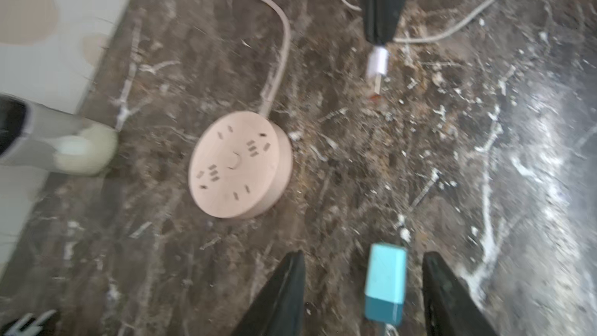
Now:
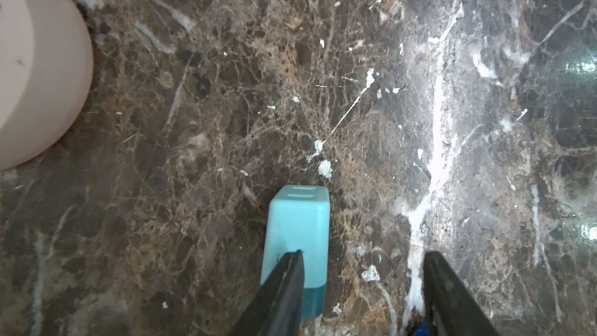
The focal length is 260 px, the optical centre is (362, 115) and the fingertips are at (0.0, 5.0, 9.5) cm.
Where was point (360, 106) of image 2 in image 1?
[428, 193]
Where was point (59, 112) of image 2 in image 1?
[278, 190]
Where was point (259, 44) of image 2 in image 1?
[368, 155]
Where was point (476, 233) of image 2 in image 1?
[530, 306]
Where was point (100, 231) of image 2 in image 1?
[283, 257]
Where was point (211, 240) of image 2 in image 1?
[336, 273]
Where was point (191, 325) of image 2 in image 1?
[321, 329]
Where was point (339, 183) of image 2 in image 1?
[414, 246]
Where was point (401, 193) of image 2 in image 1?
[461, 260]
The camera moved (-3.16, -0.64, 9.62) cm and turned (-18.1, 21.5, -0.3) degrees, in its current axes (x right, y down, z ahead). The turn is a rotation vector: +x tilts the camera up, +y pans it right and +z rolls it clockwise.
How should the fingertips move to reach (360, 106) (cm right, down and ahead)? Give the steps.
Match in image 1: (428, 193)
Lens distortion: small
Corrected for the turn = (428, 193) rotated by (18.1, -21.5, 0.3) degrees = (327, 107)
Parallax in x = 327 − 360 = -33 px
Pixels from centre = 327 − 362 = -35 px
Depth = (focal length × move right − pixels from centre × move ahead) / parallax = (260 × (-3.16) − (-35) × 9.62) / (-33) = (-821.6 − (-336.7)) / (-33) = -484.9 / (-33) = 14.7 cm
Right of the camera = (x − centre x) × depth / focal length = (360 − 362) × 14.7 / 260 = -0.1 cm
Down from the camera = (y − centre y) × depth / focal length = (106 − 115) × 14.7 / 260 = -0.5 cm
Offset = (right, down, depth) − fingertips = (-0.1, -0.5, 14.7) − (0.0, 5.0, 9.5) = (-0.1, -5.5, 5.2) cm
Between the fingers? no
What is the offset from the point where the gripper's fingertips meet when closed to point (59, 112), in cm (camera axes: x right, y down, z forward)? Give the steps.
Match in image 1: (278, 190)
Lens distortion: small
Corrected for the turn = (278, 190) rotated by (18.1, -21.5, 0.3) degrees = (155, 111)
Parallax in x = 155 − 59 = 96 px
Pixels from centre = 155 − 362 = -207 px
Depth = (focal length × move right − pixels from centre × move ahead) / parallax = (260 × (-3.16) − (-207) × 9.62) / 96 = (-821.6 − (-1991.34)) / 96 = 1169.74 / 96 = 12.2 cm
Right of the camera = (x − centre x) × depth / focal length = (59 − 362) × 12.2 / 260 = -14.2 cm
Down from the camera = (y − centre y) × depth / focal length = (112 − 115) × 12.2 / 260 = -0.1 cm
Offset = (right, down, depth) − fingertips = (-14.2, -0.1, 12.2) − (0.0, 5.0, 9.5) = (-14.2, -5.1, 2.7) cm
Between the fingers? no
